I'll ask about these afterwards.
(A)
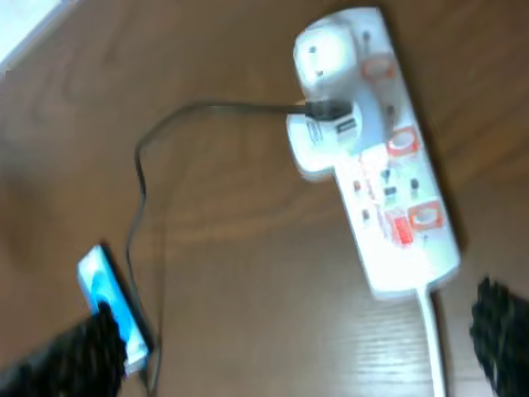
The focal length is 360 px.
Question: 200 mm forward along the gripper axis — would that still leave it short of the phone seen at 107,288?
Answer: Yep.

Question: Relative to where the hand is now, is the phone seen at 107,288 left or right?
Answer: Left.

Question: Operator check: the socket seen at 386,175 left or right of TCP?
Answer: Right.

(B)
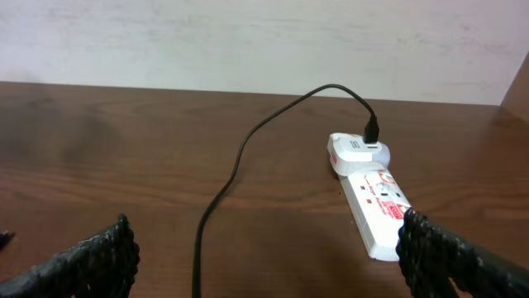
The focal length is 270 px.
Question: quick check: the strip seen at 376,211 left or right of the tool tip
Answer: Right.

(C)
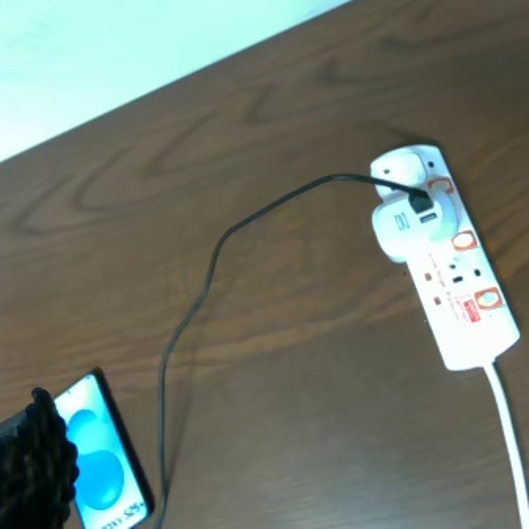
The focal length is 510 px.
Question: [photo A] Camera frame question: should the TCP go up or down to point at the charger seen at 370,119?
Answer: Up.

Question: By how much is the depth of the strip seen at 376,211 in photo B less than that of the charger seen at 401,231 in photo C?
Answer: 148 mm.

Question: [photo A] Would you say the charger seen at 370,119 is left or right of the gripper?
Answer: Right.

